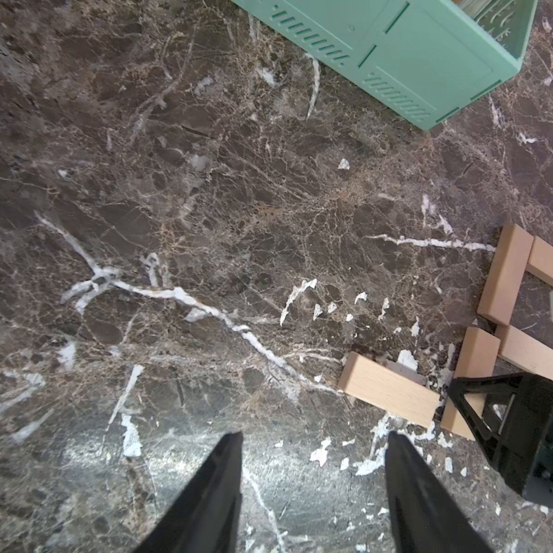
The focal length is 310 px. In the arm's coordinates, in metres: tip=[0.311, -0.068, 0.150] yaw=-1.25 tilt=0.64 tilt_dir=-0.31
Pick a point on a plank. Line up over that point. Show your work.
Plank: pixel (369, 381)
Spot straight below the gripper: (239, 358)
Offset right in the image ≈ 0.097 m
Offset up in the image ≈ -0.022 m
Image right, in the arm's axes = (cos(yaw), sin(yaw)) = (cos(-1.25), sin(-1.25)) = (0.315, -0.949)
Image up, in the arm's axes = (-sin(yaw), cos(yaw)) = (0.949, 0.315)
Move = offset right × image right + offset up × image up = 0.097 × (0.315, -0.949) + (-0.022) × (0.949, 0.315) = (0.010, -0.099) m
New position = tip + move = (0.311, -0.068) + (0.010, -0.099) = (0.321, -0.167) m
Length of the move = √(0.010² + (-0.099)²) = 0.100 m
Lined up to begin with (within 0.02 m)? 0.100 ≥ 0.02, so no
